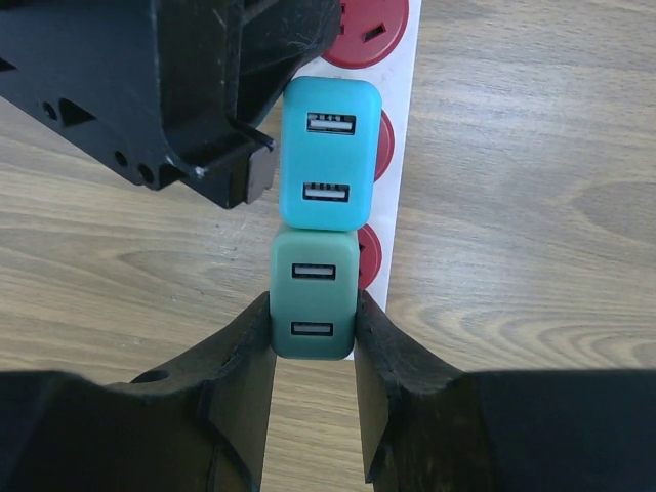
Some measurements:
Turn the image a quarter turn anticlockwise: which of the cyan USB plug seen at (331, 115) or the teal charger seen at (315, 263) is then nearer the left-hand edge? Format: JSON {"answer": "the cyan USB plug"}
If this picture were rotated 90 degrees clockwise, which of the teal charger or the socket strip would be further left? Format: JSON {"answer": "the teal charger"}
